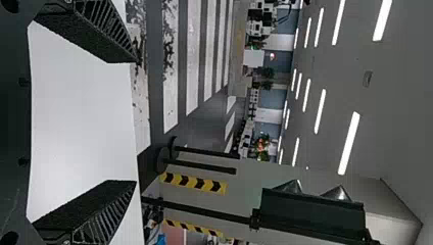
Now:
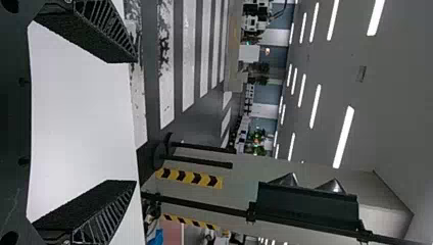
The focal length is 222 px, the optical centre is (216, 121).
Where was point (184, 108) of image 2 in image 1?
[187, 112]
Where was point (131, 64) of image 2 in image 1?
[135, 68]
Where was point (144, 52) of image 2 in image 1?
[148, 56]
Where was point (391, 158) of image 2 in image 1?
[399, 165]
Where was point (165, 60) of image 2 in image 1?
[170, 64]
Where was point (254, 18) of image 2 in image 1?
[259, 23]
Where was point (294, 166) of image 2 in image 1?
[298, 172]
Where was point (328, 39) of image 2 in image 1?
[333, 43]
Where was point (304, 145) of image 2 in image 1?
[309, 150]
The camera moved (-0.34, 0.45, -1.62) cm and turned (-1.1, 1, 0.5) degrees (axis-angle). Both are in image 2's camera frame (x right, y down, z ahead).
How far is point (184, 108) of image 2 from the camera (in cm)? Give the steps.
In image 1: (187, 112)
Lens distortion: small
Corrected for the turn = (187, 112) rotated by (1.1, -1, -0.5) degrees = (183, 108)
Parallax in x = 183 − 184 = -1 px, too small to triangulate
Depth by eye ≈ 336.7 cm
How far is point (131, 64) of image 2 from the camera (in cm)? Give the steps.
In image 1: (135, 68)
Lens distortion: small
Corrected for the turn = (135, 68) rotated by (1.1, -1, -0.5) degrees = (130, 64)
Parallax in x = 130 − 131 = -1 px, too small to triangulate
Depth by eye ≈ 185.7 cm
